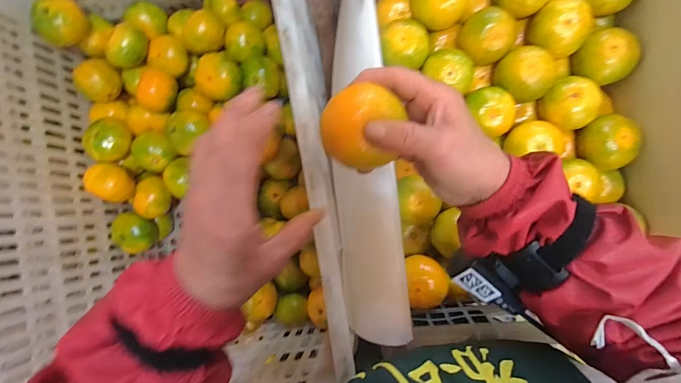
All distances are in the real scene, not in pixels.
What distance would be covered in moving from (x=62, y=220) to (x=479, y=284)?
572 millimetres

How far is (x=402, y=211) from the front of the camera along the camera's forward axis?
432 mm

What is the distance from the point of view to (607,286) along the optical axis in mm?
241

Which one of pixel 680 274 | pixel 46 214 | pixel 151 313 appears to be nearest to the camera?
pixel 151 313

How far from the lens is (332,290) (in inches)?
12.55

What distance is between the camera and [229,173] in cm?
20.1

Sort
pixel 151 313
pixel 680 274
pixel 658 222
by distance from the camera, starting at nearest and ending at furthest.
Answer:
pixel 151 313
pixel 680 274
pixel 658 222

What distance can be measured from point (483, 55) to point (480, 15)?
0.049 meters

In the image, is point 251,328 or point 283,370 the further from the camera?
point 251,328

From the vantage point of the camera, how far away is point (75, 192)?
535 millimetres

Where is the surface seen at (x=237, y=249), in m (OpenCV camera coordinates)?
(-0.067, 0.038, 0.225)

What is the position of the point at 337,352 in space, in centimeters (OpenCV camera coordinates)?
(-0.3, 14.7, 31.6)

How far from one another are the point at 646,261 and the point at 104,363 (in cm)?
37.0

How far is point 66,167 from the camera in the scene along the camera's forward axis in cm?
53.2

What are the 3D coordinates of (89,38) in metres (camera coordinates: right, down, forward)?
(-0.409, -0.250, 0.563)

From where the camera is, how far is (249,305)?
0.537 metres

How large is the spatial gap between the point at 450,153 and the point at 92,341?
27.2cm

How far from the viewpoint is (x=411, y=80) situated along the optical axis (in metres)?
0.260

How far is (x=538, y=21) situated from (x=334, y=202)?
34.3 centimetres

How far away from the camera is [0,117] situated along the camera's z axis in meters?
0.453

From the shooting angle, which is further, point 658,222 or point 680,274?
point 658,222

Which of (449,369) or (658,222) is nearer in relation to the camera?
(449,369)

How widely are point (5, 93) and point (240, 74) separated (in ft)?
1.017
